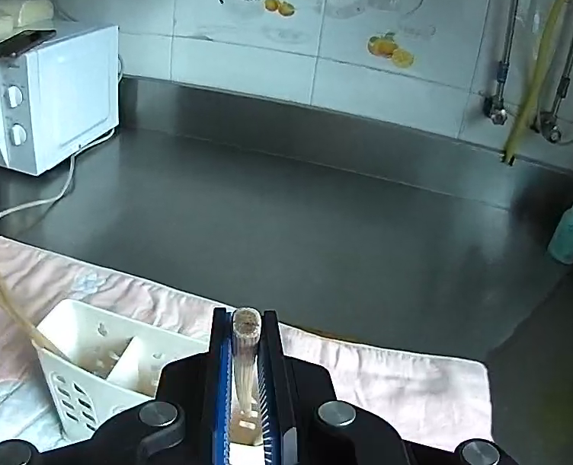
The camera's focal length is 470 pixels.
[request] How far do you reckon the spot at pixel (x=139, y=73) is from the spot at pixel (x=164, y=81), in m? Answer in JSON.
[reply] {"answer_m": 0.071}
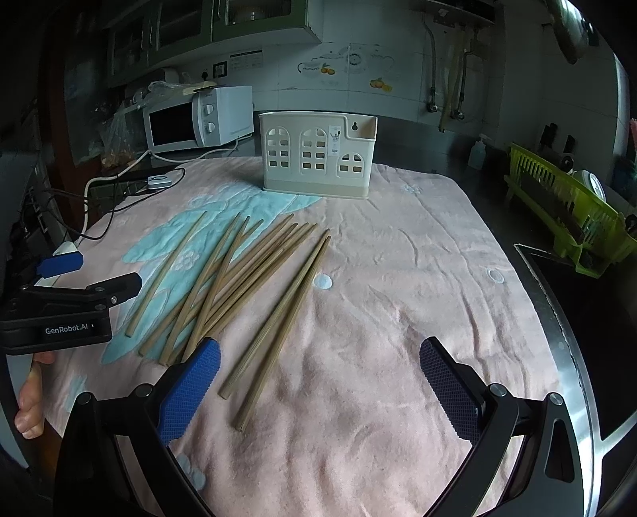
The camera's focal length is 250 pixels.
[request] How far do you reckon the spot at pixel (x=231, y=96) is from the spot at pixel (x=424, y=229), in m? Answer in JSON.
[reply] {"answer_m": 0.901}
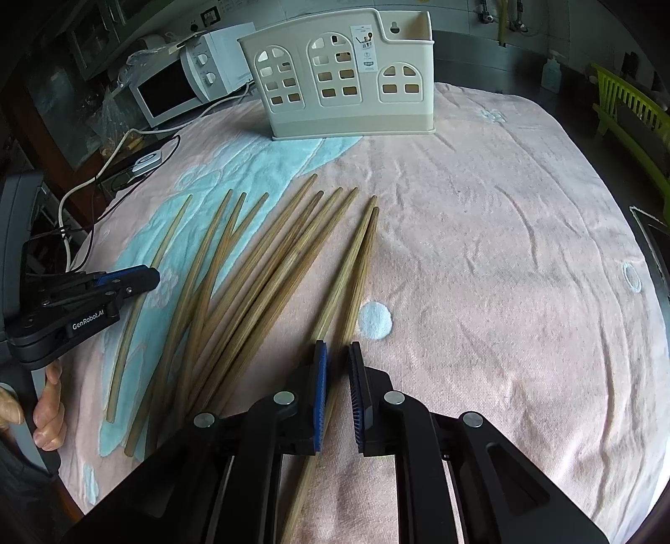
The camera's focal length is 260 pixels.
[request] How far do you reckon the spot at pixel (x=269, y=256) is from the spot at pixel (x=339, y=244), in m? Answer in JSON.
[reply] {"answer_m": 0.049}
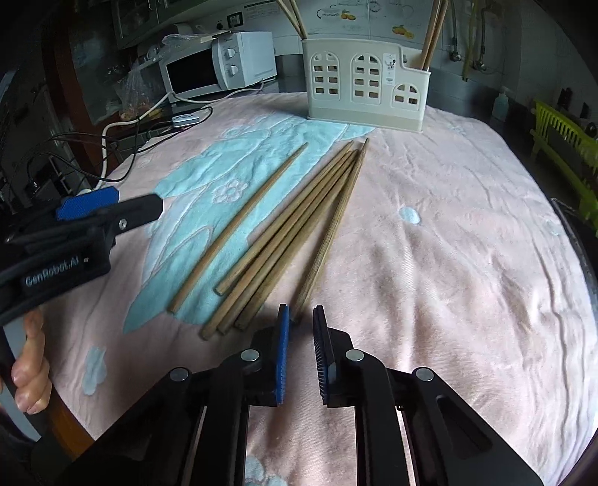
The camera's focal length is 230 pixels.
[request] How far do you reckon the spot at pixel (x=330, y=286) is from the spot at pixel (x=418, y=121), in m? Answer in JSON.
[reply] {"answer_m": 0.318}
